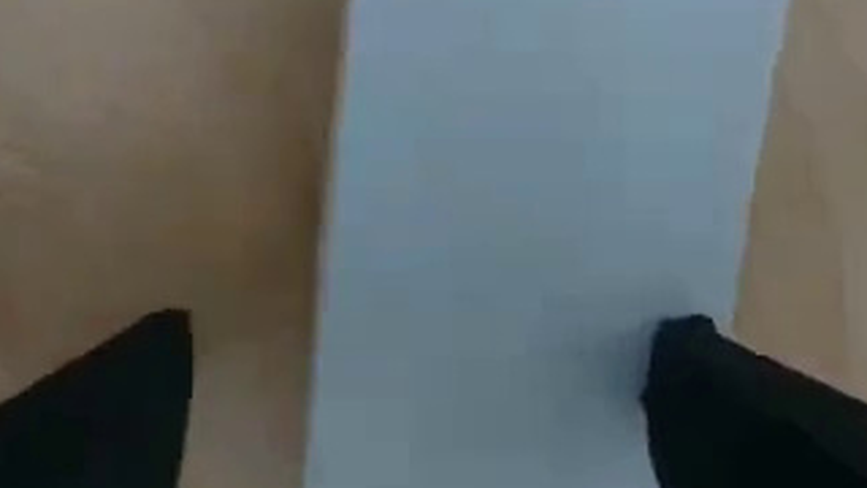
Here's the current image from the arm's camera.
<question>How far off are the gripper fingertips from the flat white strip at (567, 112)?</question>
<answer>3.4 cm</answer>
